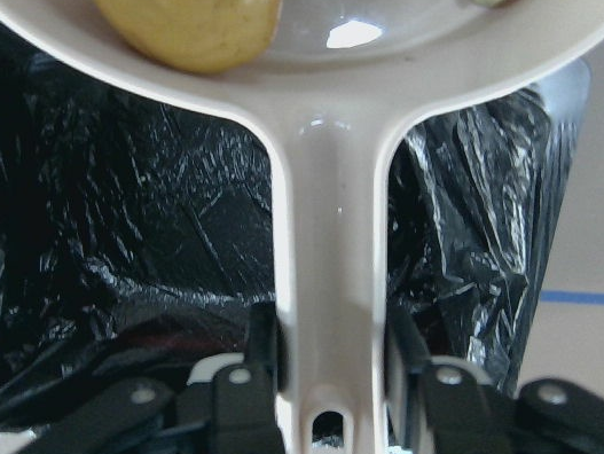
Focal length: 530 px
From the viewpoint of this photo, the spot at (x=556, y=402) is 102 millimeters away.
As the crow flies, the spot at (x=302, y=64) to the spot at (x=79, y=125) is 202 millimeters.
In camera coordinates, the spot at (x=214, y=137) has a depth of 345 millimeters.
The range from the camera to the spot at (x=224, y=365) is 116 millimeters.
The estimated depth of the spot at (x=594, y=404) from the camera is 102 millimeters.
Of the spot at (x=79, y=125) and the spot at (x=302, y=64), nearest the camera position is the spot at (x=302, y=64).
